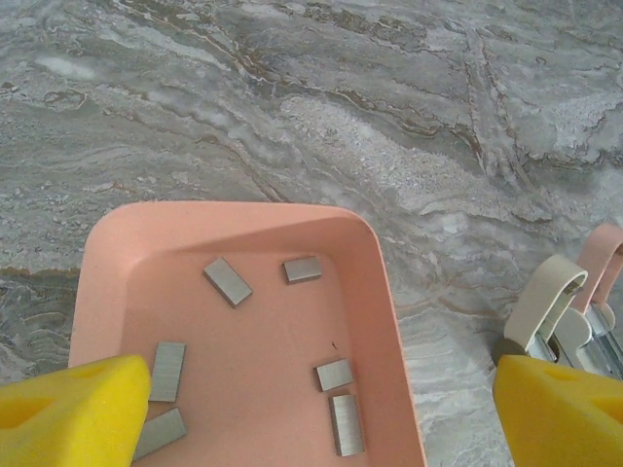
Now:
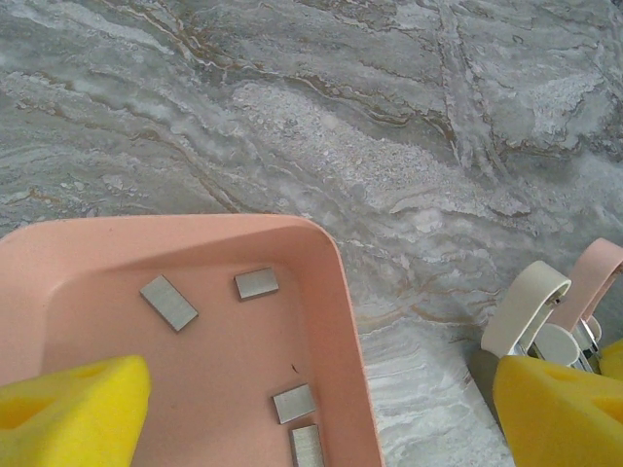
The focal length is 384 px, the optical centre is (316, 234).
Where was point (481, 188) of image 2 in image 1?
[504, 195]
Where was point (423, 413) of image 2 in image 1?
[450, 393]
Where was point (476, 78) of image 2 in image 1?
[501, 95]
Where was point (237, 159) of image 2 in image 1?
[284, 161]
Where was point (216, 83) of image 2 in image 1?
[266, 95]
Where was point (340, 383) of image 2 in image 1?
[377, 355]
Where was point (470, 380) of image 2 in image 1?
[493, 368]
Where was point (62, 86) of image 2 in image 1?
[139, 96]
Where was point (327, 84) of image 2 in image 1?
[363, 98]
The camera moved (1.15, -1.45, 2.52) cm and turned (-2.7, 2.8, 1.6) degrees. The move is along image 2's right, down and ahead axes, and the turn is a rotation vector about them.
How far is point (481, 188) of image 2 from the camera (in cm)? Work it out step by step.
Same point in image 1: (504, 195)
Lens distortion: small
With the camera's turn undone = (504, 195) rotated by (2.7, -2.8, -1.6) degrees = (481, 173)
Shift in y = 173 - 188 = -15 px
Pixels from centre = 173 - 234 = -61 px
Depth = (focal length × move down - pixels from centre × move ahead) / shift = (384 × (-1.45) - (-61) × 2.52) / (-15) = (-556.8 - (-153.72)) / (-15) = -403.08 / (-15) = 26.9 cm
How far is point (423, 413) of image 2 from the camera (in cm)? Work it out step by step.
Same point in image 1: (450, 393)
Lens distortion: small
With the camera's turn undone = (450, 393) rotated by (2.7, -2.8, -1.6) degrees = (431, 367)
Shift in y = 367 - 413 = -46 px
Pixels from centre = 367 - 234 = 133 px
Depth = (focal length × move down - pixels from centre × move ahead) / shift = (384 × (-1.45) - 133 × 2.52) / (-46) = (-556.8 - 335.16) / (-46) = -891.96 / (-46) = 19.4 cm
